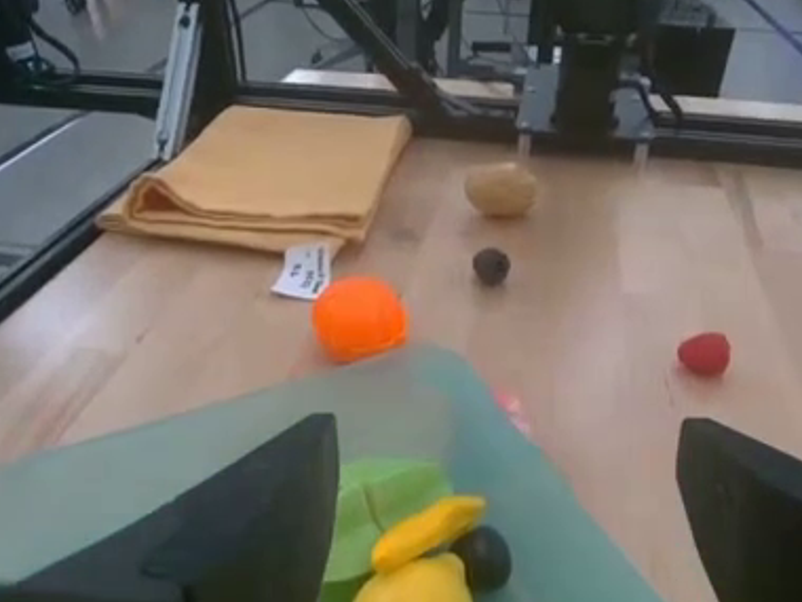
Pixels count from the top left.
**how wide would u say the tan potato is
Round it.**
The tan potato has a width of 5 cm.

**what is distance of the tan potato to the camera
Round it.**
The z-distance from the camera to the tan potato is 51 cm.

